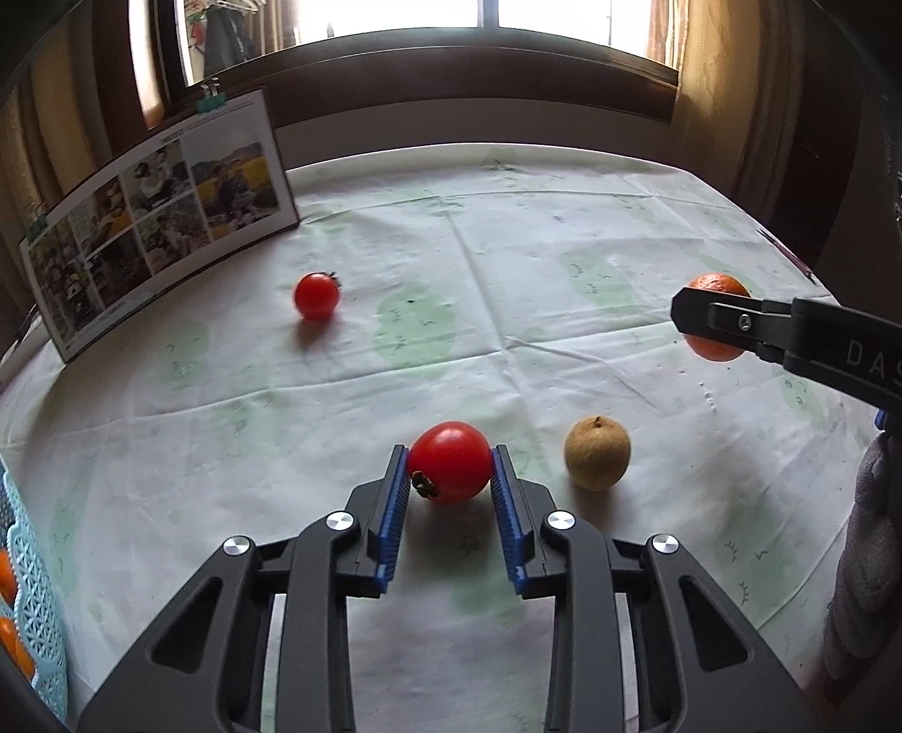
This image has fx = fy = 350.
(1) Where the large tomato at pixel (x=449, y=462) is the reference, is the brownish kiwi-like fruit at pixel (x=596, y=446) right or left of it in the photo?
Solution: right
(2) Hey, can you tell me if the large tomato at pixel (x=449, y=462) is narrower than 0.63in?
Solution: No.
